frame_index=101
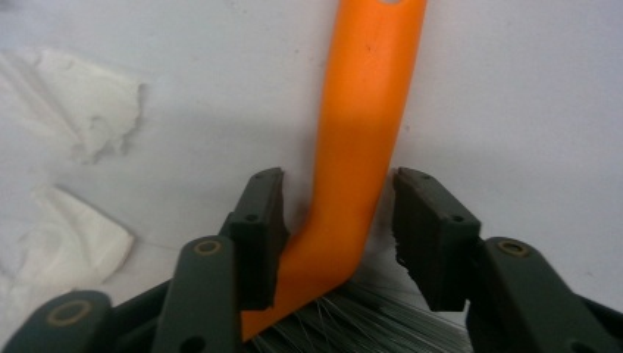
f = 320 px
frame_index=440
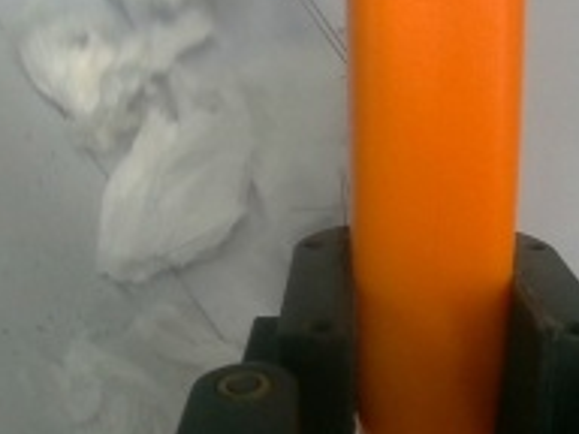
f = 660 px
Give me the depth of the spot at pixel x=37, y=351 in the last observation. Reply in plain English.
Around 18.2 cm.

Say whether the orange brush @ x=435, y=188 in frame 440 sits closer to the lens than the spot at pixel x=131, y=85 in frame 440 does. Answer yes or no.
yes

